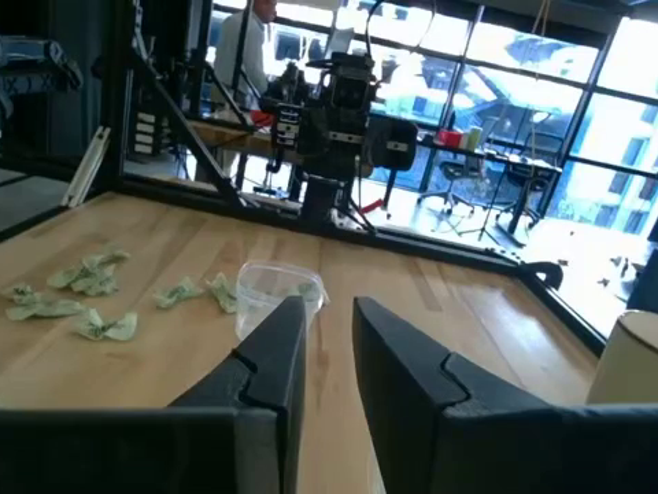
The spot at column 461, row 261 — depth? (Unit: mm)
801
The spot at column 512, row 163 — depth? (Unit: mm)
4321
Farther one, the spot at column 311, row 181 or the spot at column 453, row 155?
spot at column 453, row 155
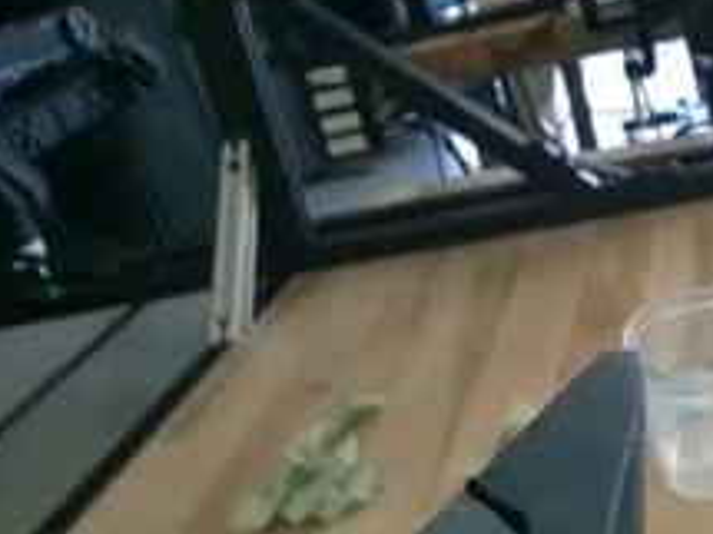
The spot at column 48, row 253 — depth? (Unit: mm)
967
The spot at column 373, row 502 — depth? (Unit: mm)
493
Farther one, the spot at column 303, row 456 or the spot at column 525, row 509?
spot at column 303, row 456
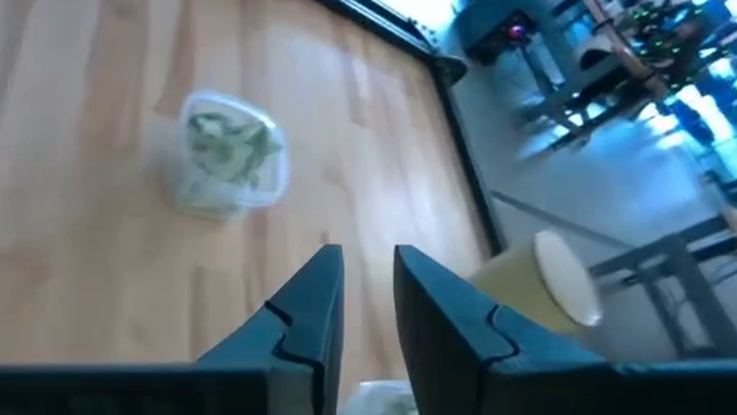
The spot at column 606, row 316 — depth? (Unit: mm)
2906
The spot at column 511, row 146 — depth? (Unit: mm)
3375
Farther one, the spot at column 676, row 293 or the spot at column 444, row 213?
spot at column 676, row 293
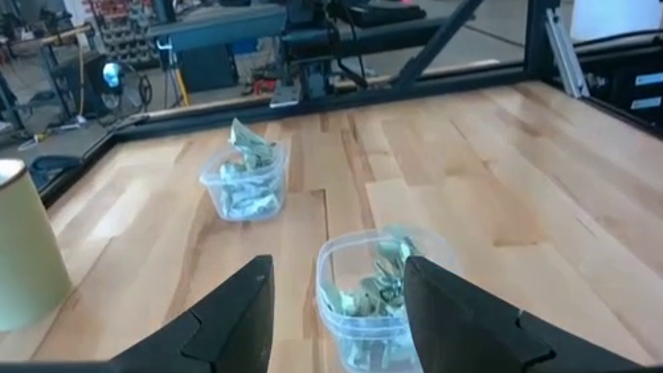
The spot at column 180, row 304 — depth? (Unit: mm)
278
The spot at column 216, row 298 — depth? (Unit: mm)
78
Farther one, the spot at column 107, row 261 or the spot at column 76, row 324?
spot at column 107, row 261
